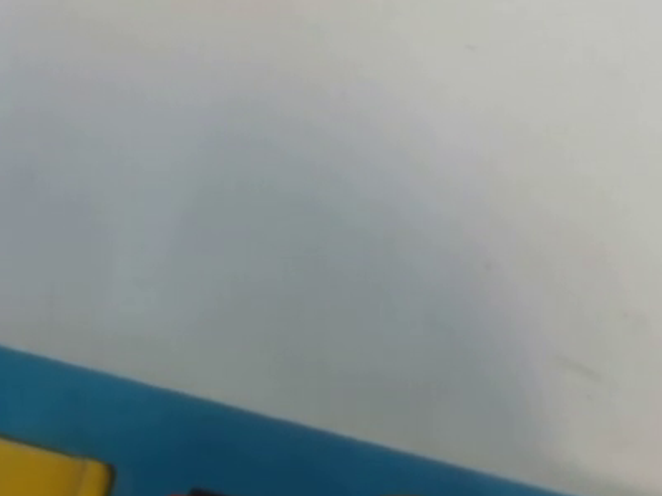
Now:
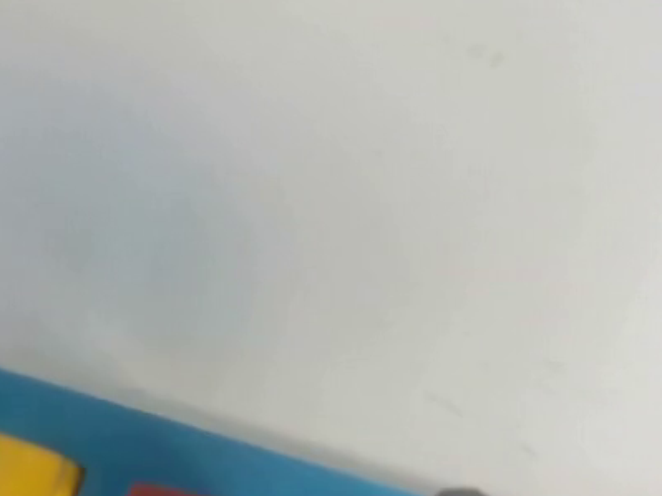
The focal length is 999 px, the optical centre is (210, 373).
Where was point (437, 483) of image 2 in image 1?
[575, 477]
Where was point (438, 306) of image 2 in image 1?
[569, 245]
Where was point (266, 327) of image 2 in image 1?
[342, 285]
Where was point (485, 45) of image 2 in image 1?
out of view
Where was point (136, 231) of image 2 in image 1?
[174, 172]
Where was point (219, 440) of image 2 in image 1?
[288, 431]
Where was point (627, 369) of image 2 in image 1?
out of view
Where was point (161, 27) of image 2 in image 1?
out of view
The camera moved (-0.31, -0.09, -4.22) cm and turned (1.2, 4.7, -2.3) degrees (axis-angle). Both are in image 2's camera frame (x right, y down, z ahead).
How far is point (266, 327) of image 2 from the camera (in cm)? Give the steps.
In image 1: (342, 285)
Lens distortion: small
Without the rotation = (342, 285) rotated by (-1.2, -4.7, 2.3) degrees = (262, 310)
Parallax in y = 310 − 327 = -17 px
Pixels from centre = 310 − 373 = -63 px
Depth = (focal length × move down − pixels from centre × move ahead) ÷ parallax = (999 × (-0.09) − (-63) × (-4.22)) ÷ (-17) = (-89.91 − 265.86) ÷ (-17) = -355.77 ÷ (-17) = 20.9 cm
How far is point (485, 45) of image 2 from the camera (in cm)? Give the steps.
In image 1: out of view, so can't triangulate
Depth ≈ 21.2 cm
